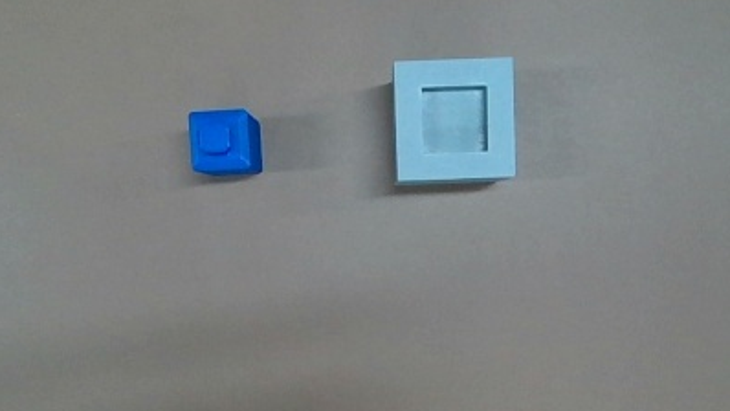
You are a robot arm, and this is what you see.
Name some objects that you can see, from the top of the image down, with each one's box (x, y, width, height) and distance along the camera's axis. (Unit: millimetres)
- light blue square block: [394, 57, 121, 128], 544 mm
- blue cube: [189, 108, 73, 68], 541 mm

